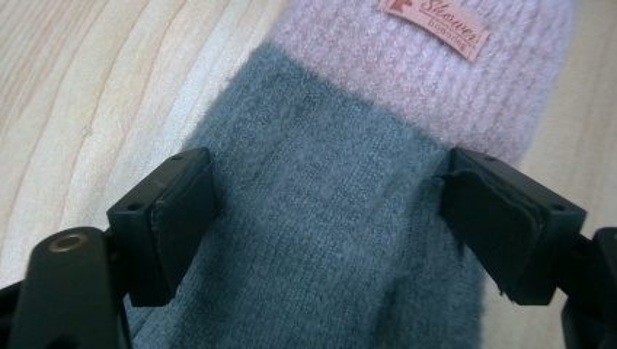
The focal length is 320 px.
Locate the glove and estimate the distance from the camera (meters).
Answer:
[422, 80], 0.102 meters

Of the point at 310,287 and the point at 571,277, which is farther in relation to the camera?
the point at 310,287

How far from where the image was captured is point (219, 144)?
0.331ft

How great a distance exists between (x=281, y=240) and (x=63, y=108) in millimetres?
97

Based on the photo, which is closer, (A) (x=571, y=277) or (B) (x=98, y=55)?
(A) (x=571, y=277)

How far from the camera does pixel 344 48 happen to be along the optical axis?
103 mm

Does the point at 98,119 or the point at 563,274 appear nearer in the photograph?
the point at 563,274

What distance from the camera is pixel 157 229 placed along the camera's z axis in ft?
0.210

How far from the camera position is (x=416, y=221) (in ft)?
0.320

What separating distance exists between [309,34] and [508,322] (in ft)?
0.387

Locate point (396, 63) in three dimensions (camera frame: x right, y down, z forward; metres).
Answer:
(0.029, -0.036, 0.103)

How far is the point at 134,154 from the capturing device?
114 mm

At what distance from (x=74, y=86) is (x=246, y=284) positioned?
100 millimetres

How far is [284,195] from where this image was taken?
0.096m

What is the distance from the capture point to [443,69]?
104mm

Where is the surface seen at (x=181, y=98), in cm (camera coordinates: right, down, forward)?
(-4.8, -2.9, 11.9)

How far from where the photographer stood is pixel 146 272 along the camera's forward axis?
6.6 centimetres

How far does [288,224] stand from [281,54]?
55 mm
